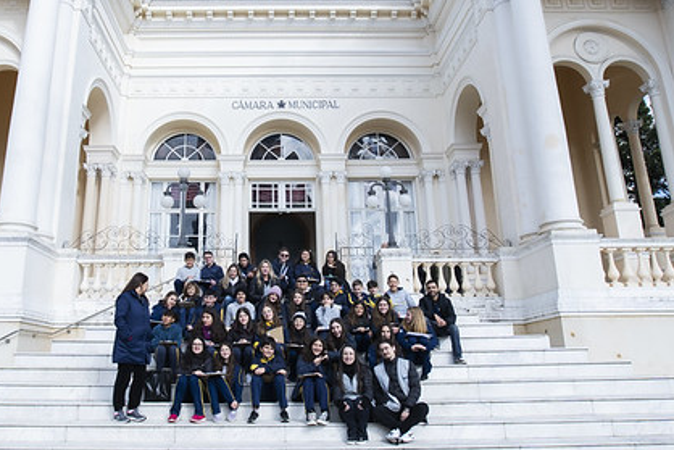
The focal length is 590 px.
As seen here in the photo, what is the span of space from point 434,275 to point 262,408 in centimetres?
588

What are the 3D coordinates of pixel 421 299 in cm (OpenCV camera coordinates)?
(117, 104, 874)

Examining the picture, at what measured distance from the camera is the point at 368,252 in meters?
14.8

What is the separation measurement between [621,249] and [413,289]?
11.4 feet

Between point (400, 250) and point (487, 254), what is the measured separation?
1.82 metres

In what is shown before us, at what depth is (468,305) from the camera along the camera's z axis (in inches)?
431

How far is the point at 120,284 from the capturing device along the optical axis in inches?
413

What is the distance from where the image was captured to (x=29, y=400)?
6856 millimetres

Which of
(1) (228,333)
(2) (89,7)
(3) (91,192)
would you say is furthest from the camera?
(3) (91,192)

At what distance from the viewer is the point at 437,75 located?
51.1 ft

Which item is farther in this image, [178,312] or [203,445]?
[178,312]

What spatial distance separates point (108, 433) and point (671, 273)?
894cm

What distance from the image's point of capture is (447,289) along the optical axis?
11.4 m

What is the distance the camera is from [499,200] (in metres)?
12.3

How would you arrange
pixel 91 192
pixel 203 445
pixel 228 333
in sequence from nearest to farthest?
pixel 203 445 < pixel 228 333 < pixel 91 192

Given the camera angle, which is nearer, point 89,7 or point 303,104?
point 89,7

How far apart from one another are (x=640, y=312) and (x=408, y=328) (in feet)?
14.1

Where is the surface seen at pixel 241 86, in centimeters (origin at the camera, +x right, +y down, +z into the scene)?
(-256, -366, 1506)

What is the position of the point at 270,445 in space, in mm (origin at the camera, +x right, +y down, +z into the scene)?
(-657, 2061, 5651)

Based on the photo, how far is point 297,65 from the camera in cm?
1535

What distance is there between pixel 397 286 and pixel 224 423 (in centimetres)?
352

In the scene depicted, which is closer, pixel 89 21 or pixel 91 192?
pixel 89 21

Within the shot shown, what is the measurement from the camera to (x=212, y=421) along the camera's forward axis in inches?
246
